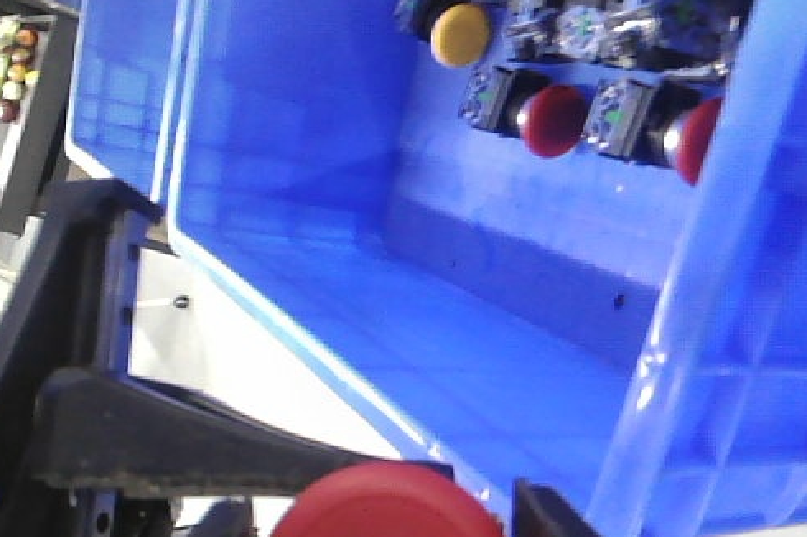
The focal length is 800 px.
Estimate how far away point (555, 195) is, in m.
0.44
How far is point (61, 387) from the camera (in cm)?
15.6
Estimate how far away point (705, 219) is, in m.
0.18
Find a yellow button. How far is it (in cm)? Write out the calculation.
Pixel: (460, 37)
Opposite edges: (432, 35), (489, 35)
Span in the image = 489 - 432 = 57 px
True span ≈ 3.5 cm
Distance = focal length * true span / span in the image = 800 * 3.5 / 57 = 49.1 cm
